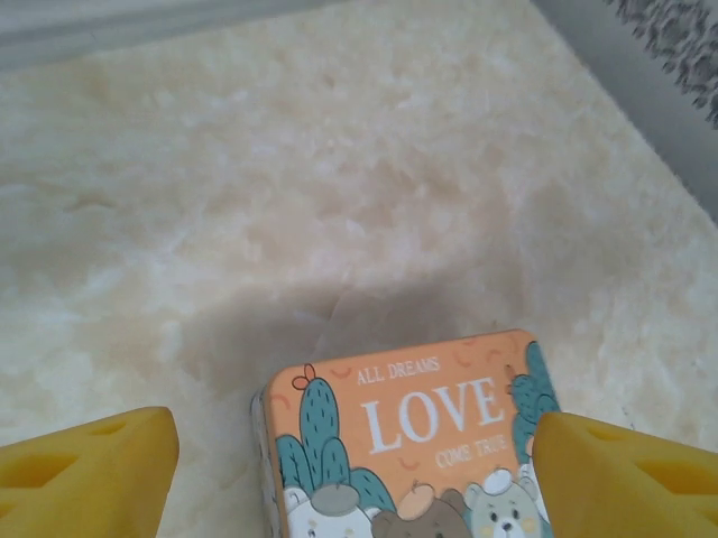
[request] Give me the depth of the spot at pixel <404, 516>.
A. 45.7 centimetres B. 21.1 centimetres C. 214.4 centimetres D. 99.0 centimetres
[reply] B
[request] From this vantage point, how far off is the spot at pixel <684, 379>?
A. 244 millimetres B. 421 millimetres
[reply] B
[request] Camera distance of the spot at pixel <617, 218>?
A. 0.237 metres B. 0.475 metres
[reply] B
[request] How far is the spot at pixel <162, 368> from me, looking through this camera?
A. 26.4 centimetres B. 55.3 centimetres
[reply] A
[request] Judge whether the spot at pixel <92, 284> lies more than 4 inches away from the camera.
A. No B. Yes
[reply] B
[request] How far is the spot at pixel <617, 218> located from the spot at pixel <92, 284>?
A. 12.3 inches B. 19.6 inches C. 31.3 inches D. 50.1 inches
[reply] B
